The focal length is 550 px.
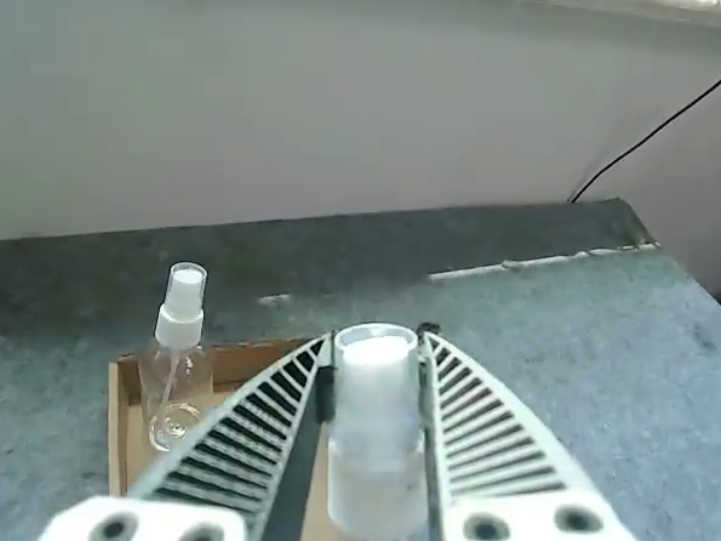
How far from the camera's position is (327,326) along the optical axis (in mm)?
461

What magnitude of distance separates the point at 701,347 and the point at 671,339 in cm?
3.2

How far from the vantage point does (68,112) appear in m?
0.39

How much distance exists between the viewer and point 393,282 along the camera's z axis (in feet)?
1.71

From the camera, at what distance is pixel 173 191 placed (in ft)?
1.54

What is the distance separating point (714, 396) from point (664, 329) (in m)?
0.08

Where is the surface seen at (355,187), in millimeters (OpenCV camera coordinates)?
(-5, -83, 549)

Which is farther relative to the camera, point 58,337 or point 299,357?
point 58,337

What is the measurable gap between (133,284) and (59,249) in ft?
0.23

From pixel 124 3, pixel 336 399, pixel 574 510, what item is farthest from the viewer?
pixel 124 3

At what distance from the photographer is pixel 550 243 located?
629 mm

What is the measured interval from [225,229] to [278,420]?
429 millimetres

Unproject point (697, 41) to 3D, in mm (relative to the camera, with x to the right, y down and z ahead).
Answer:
(354, -240, 576)

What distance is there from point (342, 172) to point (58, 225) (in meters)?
0.25

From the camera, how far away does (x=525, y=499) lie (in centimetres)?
7.8

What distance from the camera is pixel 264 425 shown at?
10.4cm

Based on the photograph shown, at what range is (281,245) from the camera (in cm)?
51.8

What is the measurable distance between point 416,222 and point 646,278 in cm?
27.2

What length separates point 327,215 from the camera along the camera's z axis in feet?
1.85

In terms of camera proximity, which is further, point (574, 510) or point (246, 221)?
point (246, 221)

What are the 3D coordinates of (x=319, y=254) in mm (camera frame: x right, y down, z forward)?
(-39, -16, 522)

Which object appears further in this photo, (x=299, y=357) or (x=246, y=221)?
(x=246, y=221)

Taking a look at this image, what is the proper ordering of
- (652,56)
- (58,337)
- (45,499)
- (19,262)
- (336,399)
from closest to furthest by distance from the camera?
1. (336,399)
2. (45,499)
3. (58,337)
4. (19,262)
5. (652,56)
